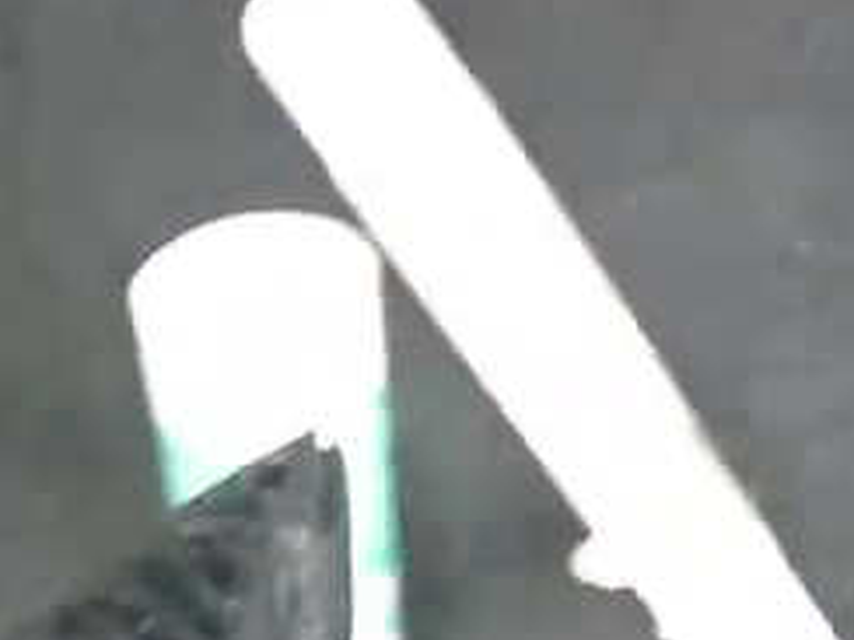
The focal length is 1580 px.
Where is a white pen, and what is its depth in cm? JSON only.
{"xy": [544, 302], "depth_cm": 15.3}
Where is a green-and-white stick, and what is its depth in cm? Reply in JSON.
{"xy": [267, 354], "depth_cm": 15.4}
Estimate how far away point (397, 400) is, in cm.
16.1
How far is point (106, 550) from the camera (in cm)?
17.2
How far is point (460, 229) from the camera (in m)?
0.150
